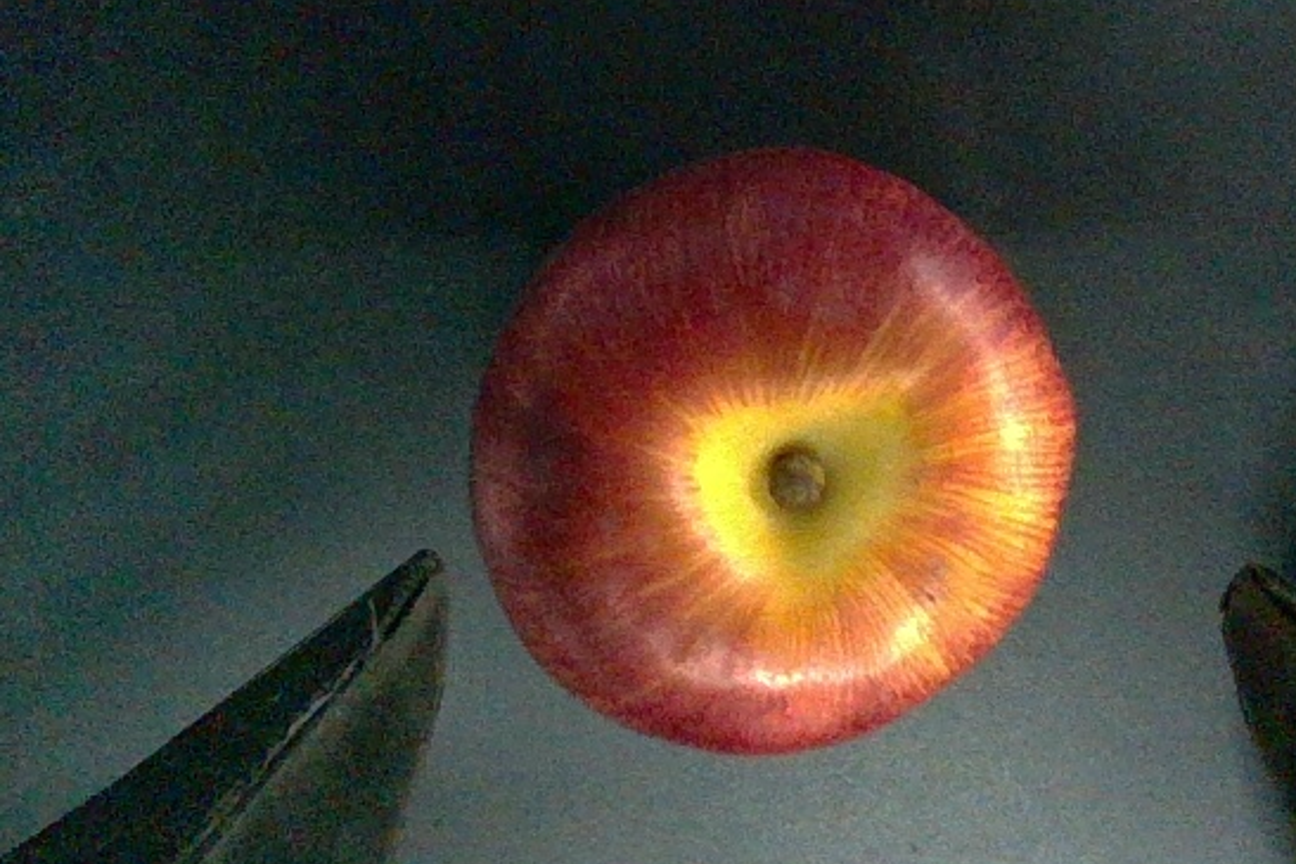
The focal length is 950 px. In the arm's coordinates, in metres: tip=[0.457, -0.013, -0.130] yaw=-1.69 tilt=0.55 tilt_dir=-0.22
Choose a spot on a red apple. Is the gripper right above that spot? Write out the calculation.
Red apple: at (775, 453)
Where the gripper would land: (832, 592)
Error right in the image ≈ -0.007 m
Error up in the image ≈ 0.015 m
Image right, in the arm's axes = (cos(yaw), sin(yaw)) = (cos(-1.69), sin(-1.69)) = (-0.119, -0.993)
Image up, in the arm's axes = (-sin(yaw), cos(yaw)) = (0.993, -0.119)
Move = error right · image right + error up · image up = -0.007 · (-0.119, -0.993) + 0.015 · (0.993, -0.119) = (0.016, 0.005) m
Target = tip + move = (0.457, -0.013) + (0.016, 0.005) = (0.473, -0.008) m
Distance to move = √(0.016² + 0.005²) = 0.017 m
Lined up (within 0.02 m)? 0.017 < 0.02, so yes
